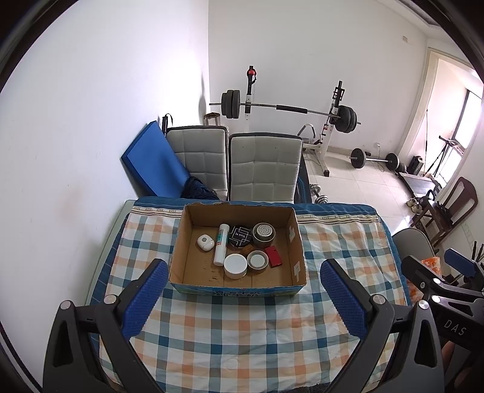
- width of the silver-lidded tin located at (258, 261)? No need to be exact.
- Approximately 6 cm
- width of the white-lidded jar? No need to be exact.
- Approximately 7 cm
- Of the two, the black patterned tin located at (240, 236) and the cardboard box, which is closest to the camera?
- The cardboard box
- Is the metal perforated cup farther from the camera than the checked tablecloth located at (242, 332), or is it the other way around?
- The metal perforated cup
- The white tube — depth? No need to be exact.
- Approximately 55 cm
